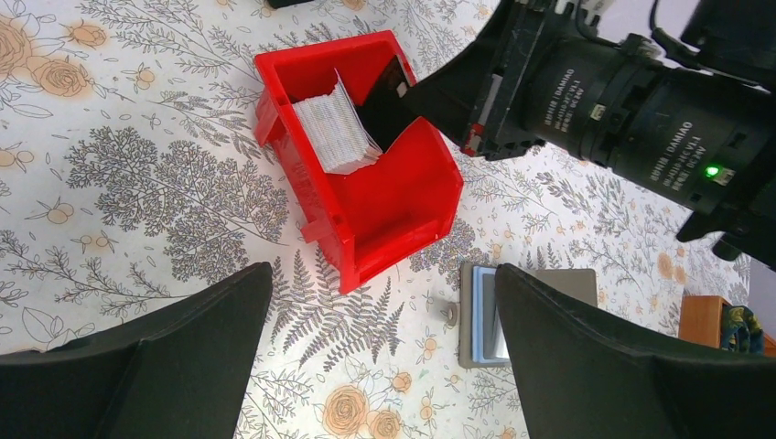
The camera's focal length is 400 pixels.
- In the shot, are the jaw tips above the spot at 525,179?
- no
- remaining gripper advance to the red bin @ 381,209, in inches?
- 6.6 inches
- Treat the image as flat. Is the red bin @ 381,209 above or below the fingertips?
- above
